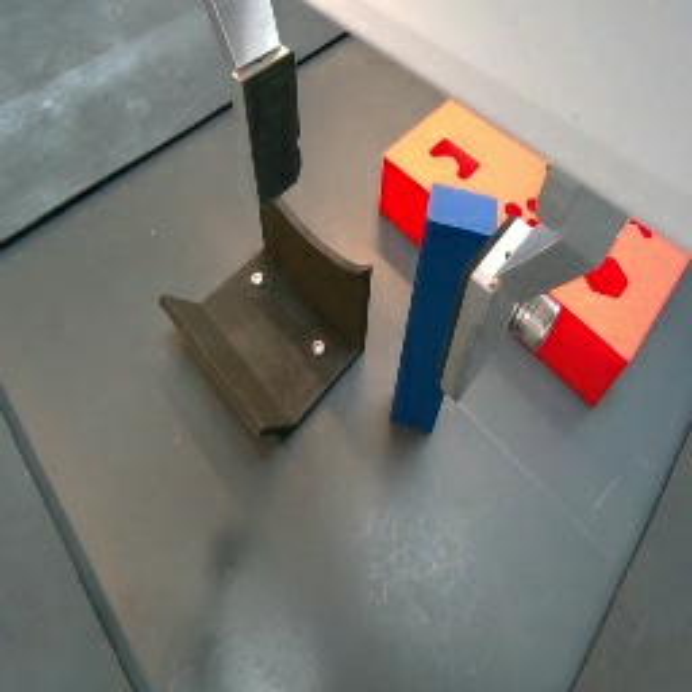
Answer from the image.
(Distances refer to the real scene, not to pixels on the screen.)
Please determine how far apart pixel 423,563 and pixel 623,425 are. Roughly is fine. A straight line from pixel 423,563 to pixel 623,425 would be 18 centimetres long.
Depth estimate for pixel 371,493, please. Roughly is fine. The distance from the camera to pixel 371,493 is 29 centimetres.
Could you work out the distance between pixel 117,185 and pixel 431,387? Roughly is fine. Measured in 3D, the distance from pixel 117,185 to pixel 431,387 is 35 centimetres.
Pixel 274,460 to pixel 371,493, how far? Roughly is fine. A string stretched from pixel 274,460 to pixel 371,493 would measure 7 centimetres.
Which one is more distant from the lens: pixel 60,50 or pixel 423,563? Seen from the camera, of pixel 60,50 and pixel 423,563 the further one is pixel 60,50.
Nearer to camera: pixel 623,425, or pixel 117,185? Measured from the camera, the closer of pixel 623,425 and pixel 117,185 is pixel 623,425.
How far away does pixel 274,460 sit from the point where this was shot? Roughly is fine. The distance from the camera to pixel 274,460 is 30 centimetres.
